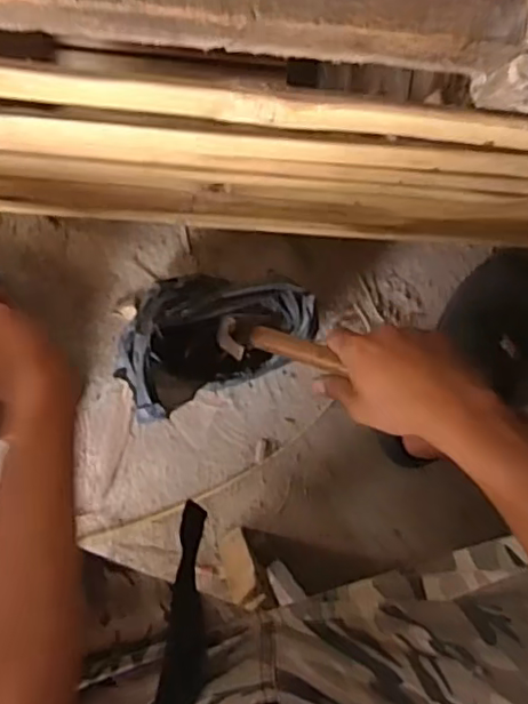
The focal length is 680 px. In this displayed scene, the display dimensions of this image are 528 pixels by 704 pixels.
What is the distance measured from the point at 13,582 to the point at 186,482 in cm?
45.1

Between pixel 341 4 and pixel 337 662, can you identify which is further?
pixel 337 662

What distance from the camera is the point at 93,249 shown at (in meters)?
0.79

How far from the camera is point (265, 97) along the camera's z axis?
10.80 inches

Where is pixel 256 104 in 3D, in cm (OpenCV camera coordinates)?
(-0.3, -10.1, 27.7)

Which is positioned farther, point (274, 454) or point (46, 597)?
point (274, 454)

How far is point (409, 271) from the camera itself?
840mm

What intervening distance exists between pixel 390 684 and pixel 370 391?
19.9cm

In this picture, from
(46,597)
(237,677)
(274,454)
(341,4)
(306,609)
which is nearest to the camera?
(341,4)

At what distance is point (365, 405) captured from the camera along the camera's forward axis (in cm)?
51.5

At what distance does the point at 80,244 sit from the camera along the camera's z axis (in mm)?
783

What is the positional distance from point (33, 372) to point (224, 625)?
22.6cm

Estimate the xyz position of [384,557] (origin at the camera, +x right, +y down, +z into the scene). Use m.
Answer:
(0.148, 0.253, 0.859)

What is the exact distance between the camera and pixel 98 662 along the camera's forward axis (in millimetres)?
428

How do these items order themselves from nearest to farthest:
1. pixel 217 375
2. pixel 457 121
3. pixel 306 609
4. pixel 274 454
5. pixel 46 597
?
pixel 457 121, pixel 46 597, pixel 306 609, pixel 217 375, pixel 274 454

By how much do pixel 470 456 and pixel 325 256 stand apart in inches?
15.94

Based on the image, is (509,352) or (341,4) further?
(509,352)

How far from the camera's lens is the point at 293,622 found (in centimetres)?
50.4

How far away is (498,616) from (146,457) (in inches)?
18.17

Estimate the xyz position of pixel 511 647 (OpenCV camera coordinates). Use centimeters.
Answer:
(15.9, 19.0, 45.5)

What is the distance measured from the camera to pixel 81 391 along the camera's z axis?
2.600 feet

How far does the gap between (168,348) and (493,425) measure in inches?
15.69

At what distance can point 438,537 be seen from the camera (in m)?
0.86
